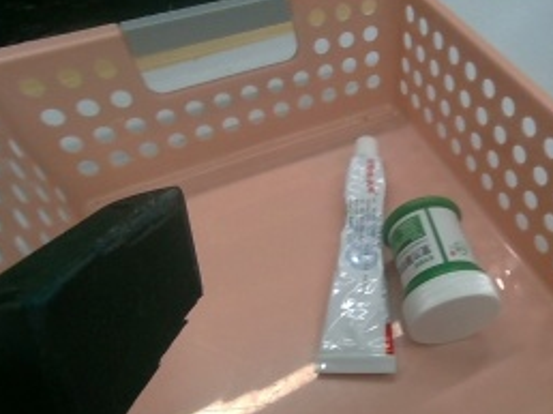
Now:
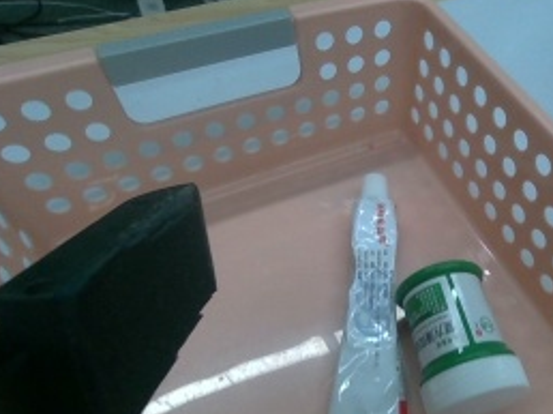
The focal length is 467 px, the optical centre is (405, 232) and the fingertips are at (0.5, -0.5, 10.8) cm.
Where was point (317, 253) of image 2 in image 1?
[314, 207]
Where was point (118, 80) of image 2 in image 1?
[138, 52]
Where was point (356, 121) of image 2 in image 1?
[350, 94]
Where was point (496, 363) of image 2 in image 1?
[466, 277]
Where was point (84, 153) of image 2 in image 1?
[110, 118]
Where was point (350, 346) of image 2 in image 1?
[341, 277]
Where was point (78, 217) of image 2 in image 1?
[105, 179]
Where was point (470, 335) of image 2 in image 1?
[444, 255]
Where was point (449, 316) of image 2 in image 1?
[425, 241]
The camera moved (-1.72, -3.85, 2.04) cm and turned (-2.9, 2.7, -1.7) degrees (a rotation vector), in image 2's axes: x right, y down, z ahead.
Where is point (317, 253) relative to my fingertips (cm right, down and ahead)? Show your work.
Same point in image 1: (314, 207)
Lens distortion: small
With the camera's turn undone = (314, 207) rotated by (2.9, -2.7, 1.7) degrees = (292, 180)
Disparity in y = 180 - 253 = -73 px
Pixels from centre = 180 - 232 = -52 px
Depth = (focal length × move down - pixels from centre × move ahead) / disparity = (467 × (-3.85) - (-52) × 2.04) / (-73) = (-1797.95 - (-106.08)) / (-73) = -1691.87 / (-73) = 23.2 cm
Right of the camera = (x - centre x) × depth / focal length = (317 - 405) × 23.2 / 467 = -4.4 cm
Down from the camera = (y - centre y) × depth / focal length = (253 - 232) × 23.2 / 467 = 1.0 cm
Offset = (right, down, depth) - fingertips = (-4.4, 1.0, 23.2) - (0.5, -0.5, 10.8) = (-4.9, 1.5, 12.4) cm
Between the fingers? no
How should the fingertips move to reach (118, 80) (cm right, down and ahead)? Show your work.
Same point in image 1: (138, 52)
Lens distortion: small
With the camera's turn undone = (138, 52) rotated by (2.9, -2.7, 1.7) degrees = (108, 10)
Disparity in y = 10 - 80 = -70 px
Pixels from centre = 10 - 232 = -222 px
Depth = (focal length × move down - pixels from centre × move ahead) / disparity = (467 × (-3.85) - (-222) × 2.04) / (-70) = (-1797.95 - (-452.88)) / (-70) = -1345.07 / (-70) = 19.2 cm
Right of the camera ≈ -11.9 cm
Down from the camera ≈ -6.4 cm
Offset = (right, down, depth) - fingertips = (-11.9, -6.4, 19.2) - (0.5, -0.5, 10.8) = (-12.4, -5.9, 8.4) cm
Between the fingers? no
